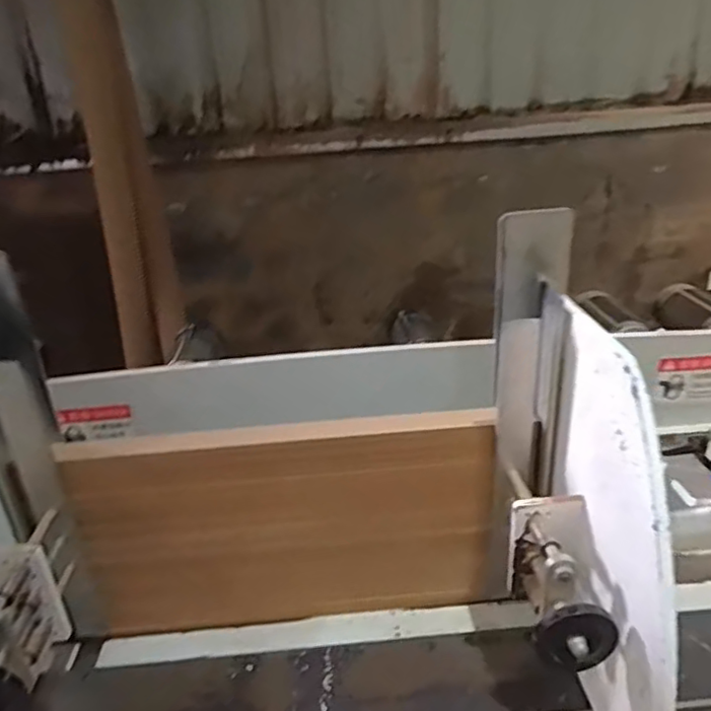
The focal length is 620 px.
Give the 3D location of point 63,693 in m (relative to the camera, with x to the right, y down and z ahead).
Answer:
(-0.345, 0.398, 0.719)

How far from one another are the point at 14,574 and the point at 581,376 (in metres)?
0.61

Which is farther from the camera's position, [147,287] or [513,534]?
[147,287]

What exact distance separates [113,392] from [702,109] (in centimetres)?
245.5

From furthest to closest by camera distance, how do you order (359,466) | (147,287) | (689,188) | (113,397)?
(689,188)
(147,287)
(113,397)
(359,466)

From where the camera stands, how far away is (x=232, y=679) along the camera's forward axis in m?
0.73

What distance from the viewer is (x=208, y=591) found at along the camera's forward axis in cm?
80.9

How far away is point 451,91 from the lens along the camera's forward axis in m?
2.23

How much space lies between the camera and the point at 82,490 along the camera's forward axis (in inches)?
27.18

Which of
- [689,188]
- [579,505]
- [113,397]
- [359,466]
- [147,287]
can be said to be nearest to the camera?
[579,505]

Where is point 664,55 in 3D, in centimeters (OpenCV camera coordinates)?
(112.2, -108.9, 225.2)

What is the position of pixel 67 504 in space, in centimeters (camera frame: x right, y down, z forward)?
(-32.8, 17.0, 69.7)

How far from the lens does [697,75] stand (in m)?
2.29

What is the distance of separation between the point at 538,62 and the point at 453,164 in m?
0.50

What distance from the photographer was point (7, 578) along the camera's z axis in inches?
24.39

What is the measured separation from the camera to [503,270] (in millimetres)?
675

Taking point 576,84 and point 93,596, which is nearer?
point 93,596

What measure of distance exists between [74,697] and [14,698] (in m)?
0.18

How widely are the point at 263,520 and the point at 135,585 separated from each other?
195mm

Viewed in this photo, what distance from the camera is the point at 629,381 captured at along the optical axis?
1.727 ft

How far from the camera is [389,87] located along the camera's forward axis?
2205mm

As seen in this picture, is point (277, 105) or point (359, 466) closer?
point (359, 466)

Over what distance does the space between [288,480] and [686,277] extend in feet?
7.33
